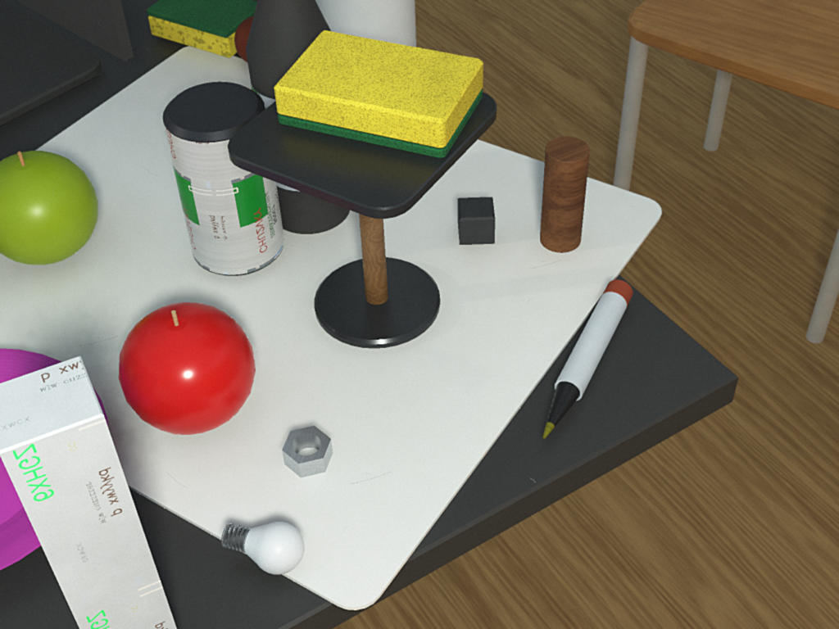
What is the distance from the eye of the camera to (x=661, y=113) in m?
2.319

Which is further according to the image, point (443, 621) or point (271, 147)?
point (443, 621)

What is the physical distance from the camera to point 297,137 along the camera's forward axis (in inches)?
25.65

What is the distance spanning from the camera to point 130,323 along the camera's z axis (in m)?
0.757

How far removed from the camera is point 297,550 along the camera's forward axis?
601 millimetres

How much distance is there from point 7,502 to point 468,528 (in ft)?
0.874

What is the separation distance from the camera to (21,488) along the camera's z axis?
0.457m

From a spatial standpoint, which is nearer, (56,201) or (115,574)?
(115,574)

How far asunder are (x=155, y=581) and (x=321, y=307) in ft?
0.856

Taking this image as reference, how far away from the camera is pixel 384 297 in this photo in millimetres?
751

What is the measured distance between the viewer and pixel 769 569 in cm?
153.7

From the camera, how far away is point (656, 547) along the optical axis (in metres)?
1.567

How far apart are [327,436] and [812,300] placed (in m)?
1.444

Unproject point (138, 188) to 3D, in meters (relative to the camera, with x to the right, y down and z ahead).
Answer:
(-0.217, -0.097, 0.863)

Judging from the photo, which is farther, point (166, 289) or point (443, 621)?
point (443, 621)

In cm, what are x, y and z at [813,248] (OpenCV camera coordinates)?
(70.4, -11.8, 200.7)

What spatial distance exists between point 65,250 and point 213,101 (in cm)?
15.3
